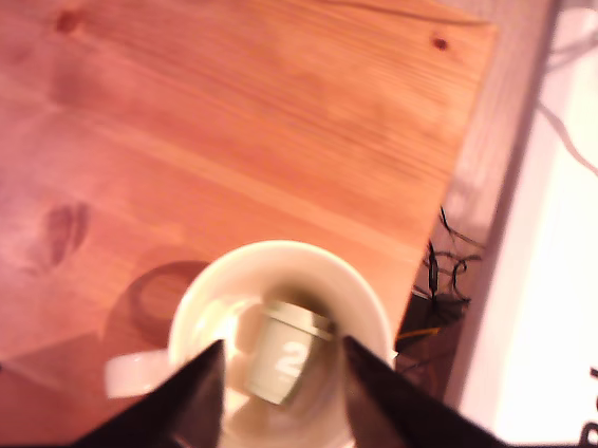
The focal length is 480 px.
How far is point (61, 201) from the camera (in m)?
0.266
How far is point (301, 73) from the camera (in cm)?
29.9
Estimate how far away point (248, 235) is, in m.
0.268
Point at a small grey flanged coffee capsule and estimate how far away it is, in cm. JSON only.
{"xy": [294, 328], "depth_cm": 21.6}
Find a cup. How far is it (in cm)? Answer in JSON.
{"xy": [298, 433], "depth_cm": 19.3}
